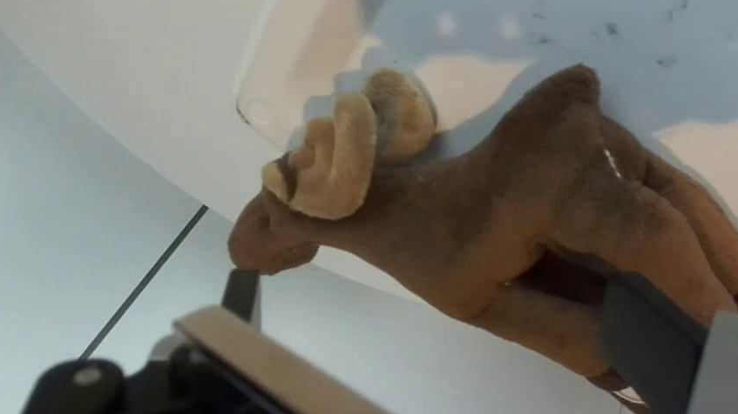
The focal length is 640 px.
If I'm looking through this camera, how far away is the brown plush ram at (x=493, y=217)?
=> Approximately 22.2 centimeters
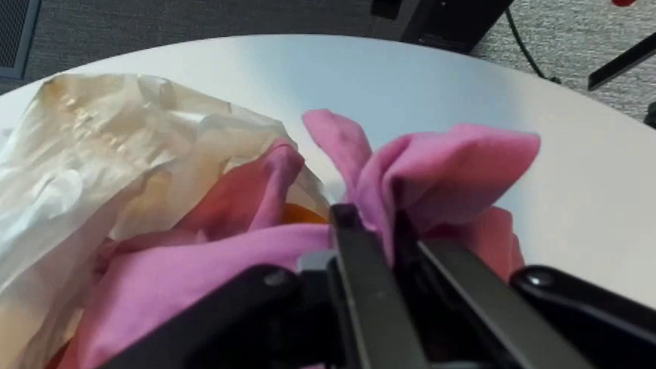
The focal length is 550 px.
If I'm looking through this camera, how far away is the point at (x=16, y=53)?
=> Approximately 122.0 centimeters
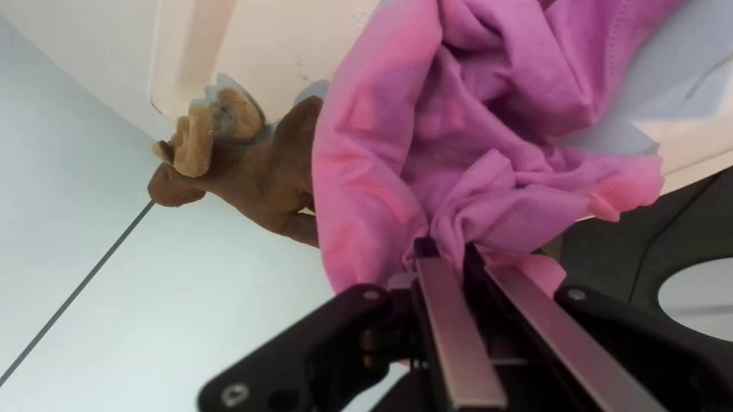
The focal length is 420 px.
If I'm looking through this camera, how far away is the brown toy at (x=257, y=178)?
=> Approximately 26.9 centimeters
